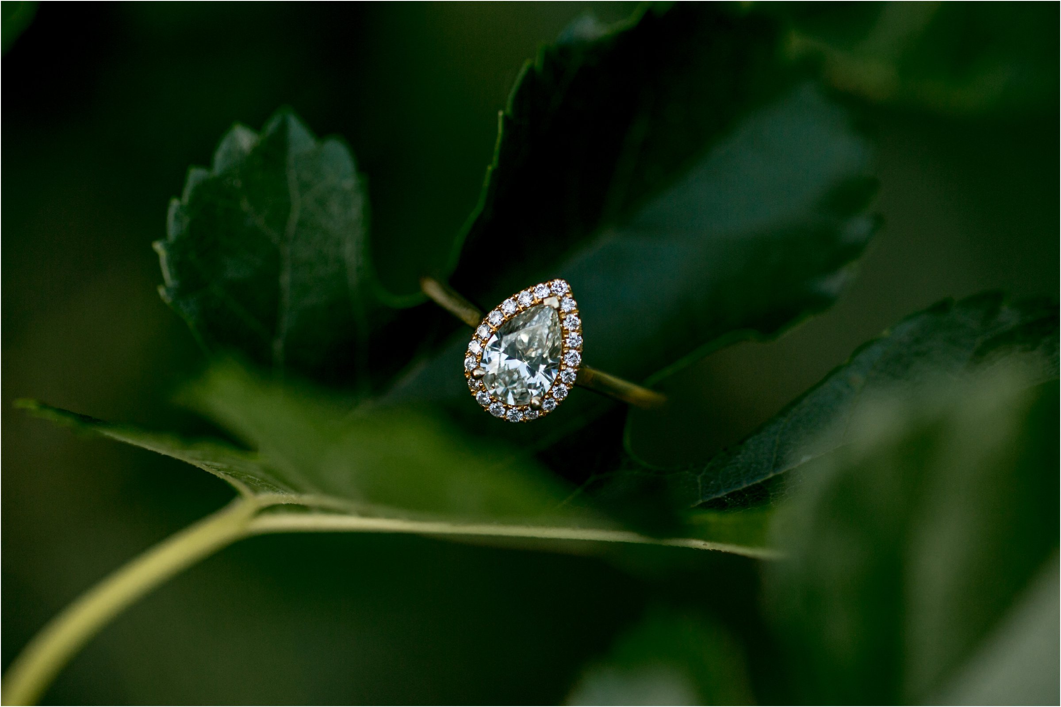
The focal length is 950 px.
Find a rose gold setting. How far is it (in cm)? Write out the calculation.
Pixel: (567, 351)
Edge pixels: (496, 416), (564, 280)
Size in the image = √((564 - 496)² + (416 - 280)²) = 152 px
Actual size ≈ 1.5 cm
Depth = focal length × actual size / size in the image = 950 × 1.5 / 152 = 9.4 cm
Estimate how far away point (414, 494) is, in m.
0.062
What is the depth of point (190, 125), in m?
0.126
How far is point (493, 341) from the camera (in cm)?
9.2
